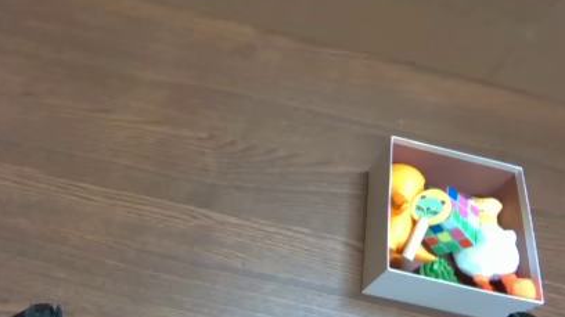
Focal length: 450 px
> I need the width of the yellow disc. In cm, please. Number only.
5.2
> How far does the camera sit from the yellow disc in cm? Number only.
56.8
